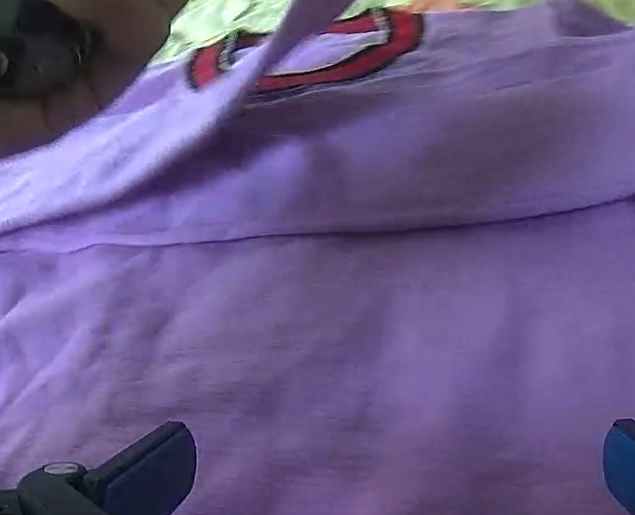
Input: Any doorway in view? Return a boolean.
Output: false
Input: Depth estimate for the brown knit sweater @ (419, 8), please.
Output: There isn't a brown knit sweater in this view.
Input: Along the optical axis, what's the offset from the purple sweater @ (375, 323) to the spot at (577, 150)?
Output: 3.8 cm
